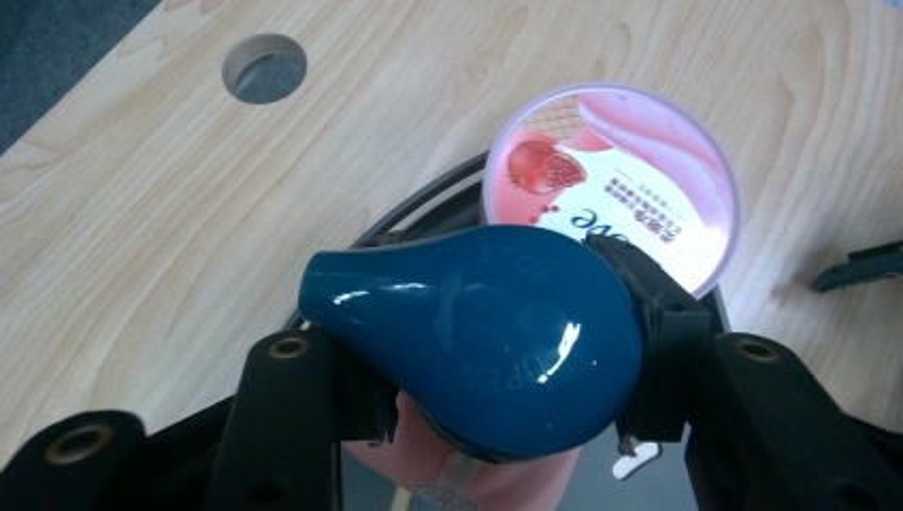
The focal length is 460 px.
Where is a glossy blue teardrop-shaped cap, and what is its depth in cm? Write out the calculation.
Position in the image: (480, 328)
Edges: (400, 245), (612, 420)
Apparent span = sqrt((612 - 400)^2 + (420 - 245)^2) = 275 px
True span ≈ 4.7 cm
Depth = focal length * true span / apparent span = 460 * 4.7 / 275 = 7.9 cm
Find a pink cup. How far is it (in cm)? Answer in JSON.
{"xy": [627, 182], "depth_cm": 17.2}
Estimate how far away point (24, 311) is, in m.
0.23
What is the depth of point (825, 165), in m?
0.26
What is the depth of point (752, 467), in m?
0.06
